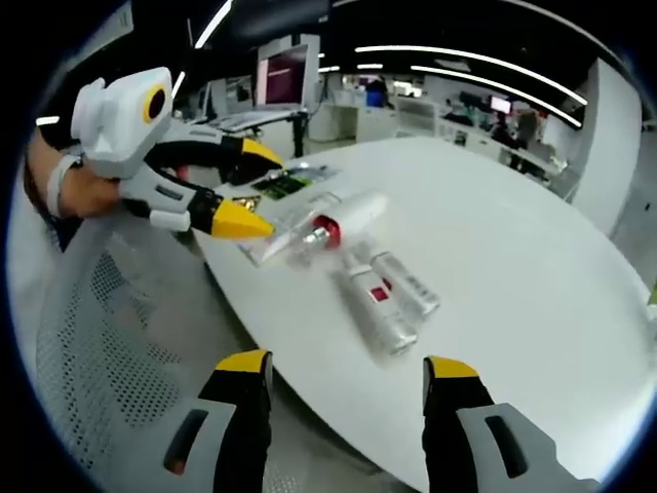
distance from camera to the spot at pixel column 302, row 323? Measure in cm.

20.1

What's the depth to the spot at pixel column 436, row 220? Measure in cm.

33.9

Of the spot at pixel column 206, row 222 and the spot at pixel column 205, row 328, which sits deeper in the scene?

spot at pixel column 205, row 328

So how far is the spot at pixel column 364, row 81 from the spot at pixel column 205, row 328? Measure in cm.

471.5

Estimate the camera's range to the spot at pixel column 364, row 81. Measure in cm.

324.6

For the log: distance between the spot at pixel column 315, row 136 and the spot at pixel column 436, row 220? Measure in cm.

349.8

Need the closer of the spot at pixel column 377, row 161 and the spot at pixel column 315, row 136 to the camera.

spot at pixel column 377, row 161

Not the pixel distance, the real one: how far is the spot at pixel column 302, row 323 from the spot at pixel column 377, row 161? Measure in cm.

49.2

